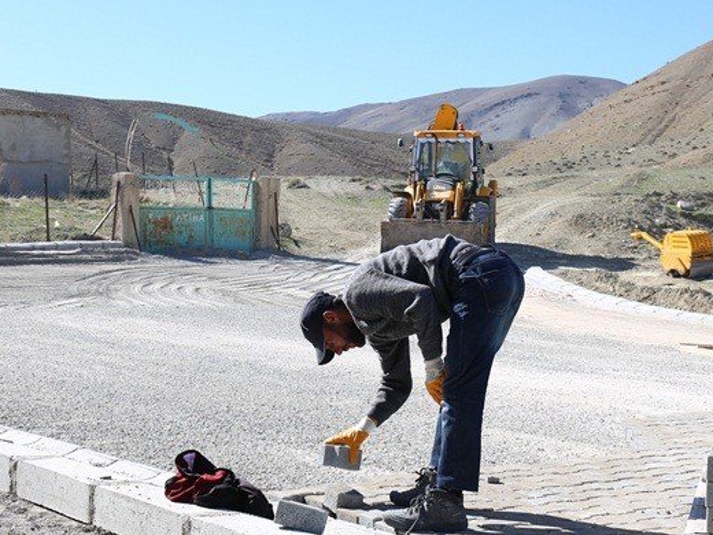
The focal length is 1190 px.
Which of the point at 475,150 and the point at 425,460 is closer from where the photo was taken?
the point at 425,460

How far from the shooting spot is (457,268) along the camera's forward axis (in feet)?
16.8

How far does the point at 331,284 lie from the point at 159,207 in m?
8.13

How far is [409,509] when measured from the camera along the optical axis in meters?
5.20

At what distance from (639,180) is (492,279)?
147 feet

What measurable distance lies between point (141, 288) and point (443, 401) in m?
15.6

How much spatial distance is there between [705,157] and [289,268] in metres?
40.9

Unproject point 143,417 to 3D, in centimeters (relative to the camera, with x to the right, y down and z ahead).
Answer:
(-145, 103, 816)

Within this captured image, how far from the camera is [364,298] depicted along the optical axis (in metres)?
5.05

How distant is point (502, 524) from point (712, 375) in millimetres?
6352

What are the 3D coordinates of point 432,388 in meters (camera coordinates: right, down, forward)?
(0.33, 0.53, 5.15)

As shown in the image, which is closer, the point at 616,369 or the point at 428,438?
the point at 428,438

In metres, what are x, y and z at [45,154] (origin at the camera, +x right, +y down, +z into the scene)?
(-11.11, -4.03, 43.38)

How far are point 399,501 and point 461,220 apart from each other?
18.2 metres

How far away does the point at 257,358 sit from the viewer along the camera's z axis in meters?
11.6

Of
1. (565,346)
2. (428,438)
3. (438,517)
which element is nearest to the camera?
(438,517)

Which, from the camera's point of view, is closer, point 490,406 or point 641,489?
point 641,489

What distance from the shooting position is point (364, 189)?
192 feet

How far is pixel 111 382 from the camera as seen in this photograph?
986cm

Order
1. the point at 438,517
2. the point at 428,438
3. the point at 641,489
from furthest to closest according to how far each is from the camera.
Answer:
the point at 428,438, the point at 641,489, the point at 438,517

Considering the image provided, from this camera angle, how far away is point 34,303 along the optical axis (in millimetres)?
17759

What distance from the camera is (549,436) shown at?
7681 mm

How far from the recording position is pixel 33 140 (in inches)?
1690
